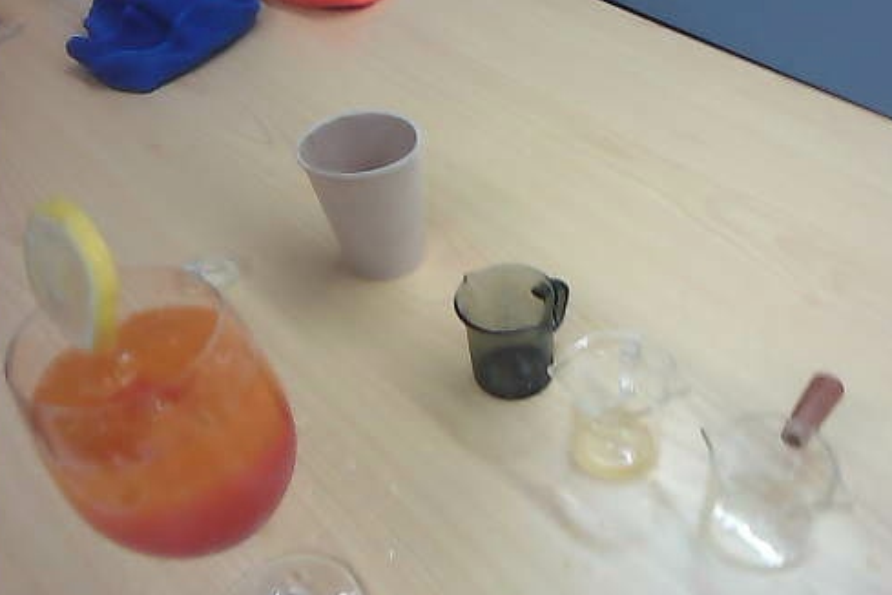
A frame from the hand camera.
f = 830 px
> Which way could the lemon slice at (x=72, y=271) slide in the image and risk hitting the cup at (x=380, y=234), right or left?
Right.
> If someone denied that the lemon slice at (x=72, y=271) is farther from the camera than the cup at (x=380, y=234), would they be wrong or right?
Right.
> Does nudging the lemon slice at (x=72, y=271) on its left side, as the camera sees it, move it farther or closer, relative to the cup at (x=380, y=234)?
Closer.
